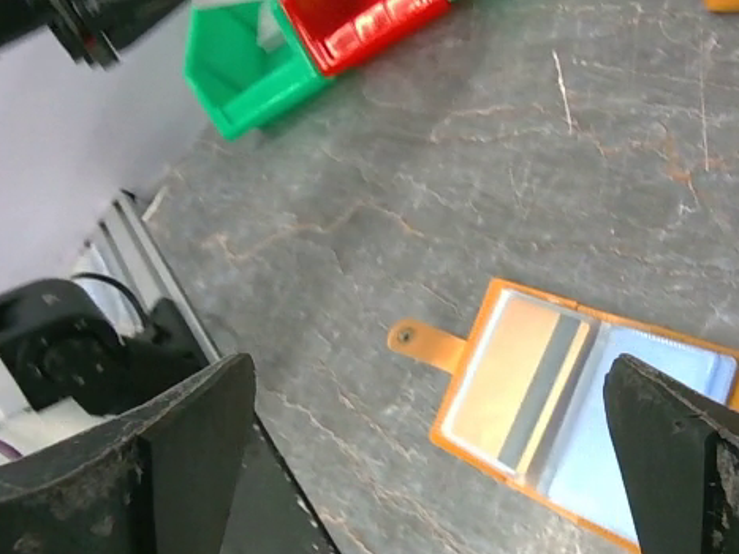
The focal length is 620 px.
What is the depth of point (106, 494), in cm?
8.4
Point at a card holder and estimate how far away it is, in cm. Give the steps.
Position in the image: (521, 413)
Edges: (517, 488), (605, 311)
Apparent size = √((605 − 517)² + (488 − 311)²) = 198 px
Physical size ≈ 10.3 cm
Depth = focal length × physical size / apparent size = 620 × 10.3 / 198 = 32.3 cm
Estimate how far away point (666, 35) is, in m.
0.36
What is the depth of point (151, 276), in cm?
61.7
